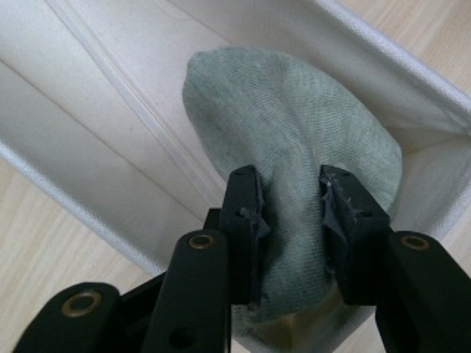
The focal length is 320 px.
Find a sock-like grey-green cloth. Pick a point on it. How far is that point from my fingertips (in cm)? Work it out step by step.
Where the fingertips would meet: pixel (289, 197), depth: about 11.4 cm
Sock-like grey-green cloth: pixel (278, 118), depth: about 10.8 cm
Forward = object depth - fingertip depth = 10.8 - 11.4 = -0.6 cm
Right of the fingertips: about -0.4 cm
Down from the fingertips: about -2.7 cm
Straight-line distance = sqrt(forward^2 + right^2 + down^2) = sqrt((-0.6)^2 + (-0.4)^2 + (-2.7)^2) = 2.8 cm
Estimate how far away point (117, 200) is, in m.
0.136
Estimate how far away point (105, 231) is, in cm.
9.9
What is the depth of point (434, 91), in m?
0.096
